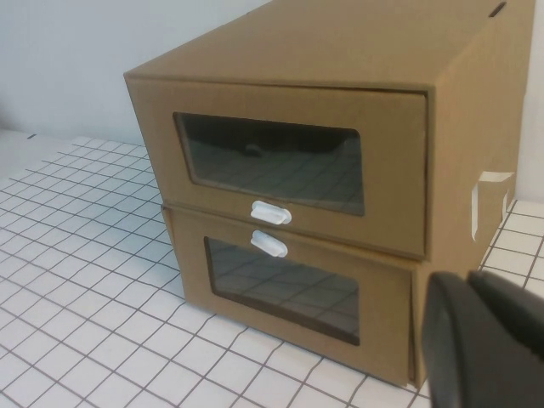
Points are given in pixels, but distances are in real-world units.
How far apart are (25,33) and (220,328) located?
892 millimetres

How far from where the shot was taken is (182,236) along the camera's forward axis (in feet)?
1.832

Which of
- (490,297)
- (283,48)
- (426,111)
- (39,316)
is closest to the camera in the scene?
(490,297)

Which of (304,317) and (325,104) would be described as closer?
(325,104)

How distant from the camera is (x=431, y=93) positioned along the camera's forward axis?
32.5 centimetres

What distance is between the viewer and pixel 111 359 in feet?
1.867

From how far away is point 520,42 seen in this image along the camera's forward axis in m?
0.534

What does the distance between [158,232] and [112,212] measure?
12.8cm

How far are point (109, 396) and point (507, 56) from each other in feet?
1.686

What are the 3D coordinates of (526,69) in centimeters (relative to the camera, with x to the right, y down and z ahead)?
(30.2, -16.3, 59.9)

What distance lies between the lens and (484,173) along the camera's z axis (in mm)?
500

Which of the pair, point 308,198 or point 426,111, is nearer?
point 426,111

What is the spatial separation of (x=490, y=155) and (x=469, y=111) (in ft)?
0.406

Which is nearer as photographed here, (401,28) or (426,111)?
(426,111)

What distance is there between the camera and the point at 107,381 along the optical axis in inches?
21.36

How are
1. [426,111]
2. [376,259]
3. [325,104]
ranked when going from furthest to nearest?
[376,259] > [325,104] > [426,111]

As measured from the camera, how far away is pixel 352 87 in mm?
357

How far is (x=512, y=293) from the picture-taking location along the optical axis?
99mm

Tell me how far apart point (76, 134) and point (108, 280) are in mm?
642

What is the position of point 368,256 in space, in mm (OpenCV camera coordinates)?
(83, 38, 415)

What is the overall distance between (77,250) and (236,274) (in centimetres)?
35.0

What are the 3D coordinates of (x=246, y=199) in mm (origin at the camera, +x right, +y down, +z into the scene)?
(-17, -10, 471)

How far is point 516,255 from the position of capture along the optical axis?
0.603 m
